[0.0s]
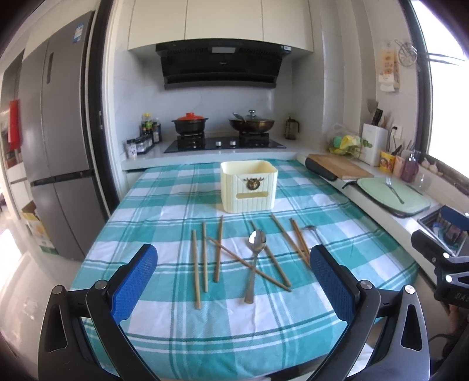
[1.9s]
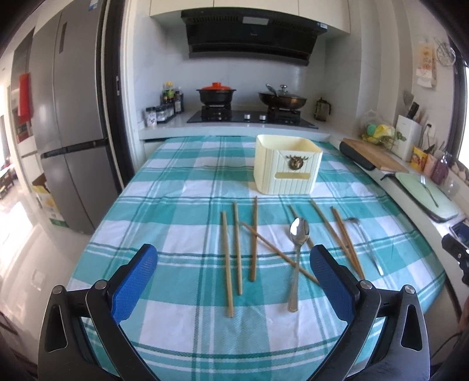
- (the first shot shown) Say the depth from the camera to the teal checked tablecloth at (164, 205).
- 22.8 inches
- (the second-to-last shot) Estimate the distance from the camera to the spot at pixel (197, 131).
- 44.6 inches
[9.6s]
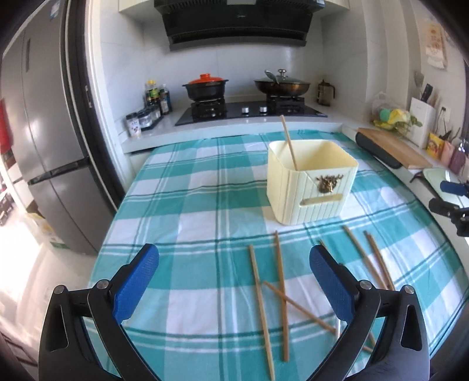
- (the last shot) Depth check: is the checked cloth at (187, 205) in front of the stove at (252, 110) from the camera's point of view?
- Yes
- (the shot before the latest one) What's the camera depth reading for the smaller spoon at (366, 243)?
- 12.3 inches
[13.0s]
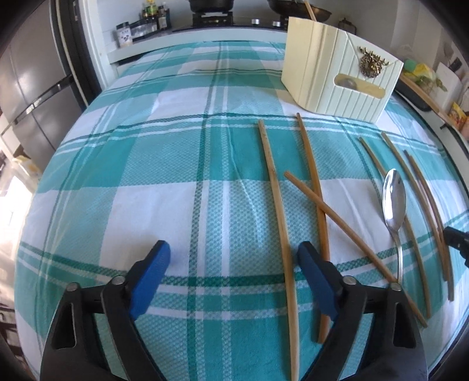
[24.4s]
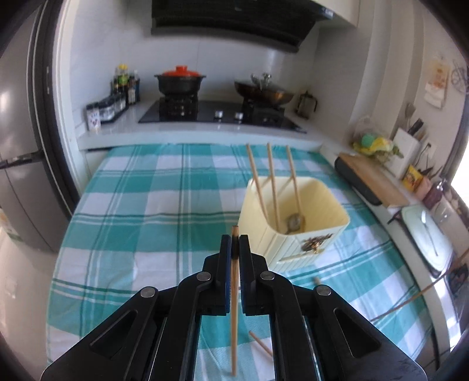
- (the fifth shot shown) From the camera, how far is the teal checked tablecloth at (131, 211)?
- 14.0 inches
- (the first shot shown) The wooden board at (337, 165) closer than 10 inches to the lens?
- No
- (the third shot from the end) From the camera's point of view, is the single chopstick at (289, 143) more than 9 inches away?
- Yes
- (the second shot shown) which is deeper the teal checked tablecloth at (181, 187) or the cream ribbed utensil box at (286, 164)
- The teal checked tablecloth
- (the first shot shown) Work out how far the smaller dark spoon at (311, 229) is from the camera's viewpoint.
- 18.0 inches
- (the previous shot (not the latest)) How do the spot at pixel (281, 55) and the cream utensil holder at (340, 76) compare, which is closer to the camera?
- The cream utensil holder at (340, 76)
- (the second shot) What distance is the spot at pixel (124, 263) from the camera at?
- 10.5 inches
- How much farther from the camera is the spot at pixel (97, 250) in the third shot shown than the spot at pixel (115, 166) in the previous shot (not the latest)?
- 34.7 inches
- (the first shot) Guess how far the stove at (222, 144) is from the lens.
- 45.0 inches
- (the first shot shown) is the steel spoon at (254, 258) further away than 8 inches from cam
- Yes
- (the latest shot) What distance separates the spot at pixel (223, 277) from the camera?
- 3.1 inches
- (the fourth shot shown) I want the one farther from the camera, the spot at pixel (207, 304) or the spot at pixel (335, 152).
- The spot at pixel (335, 152)
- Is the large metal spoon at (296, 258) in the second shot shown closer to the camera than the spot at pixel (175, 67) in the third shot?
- Yes
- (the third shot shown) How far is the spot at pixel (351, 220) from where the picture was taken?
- 13.0 inches
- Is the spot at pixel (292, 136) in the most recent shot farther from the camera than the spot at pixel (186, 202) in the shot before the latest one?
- Yes
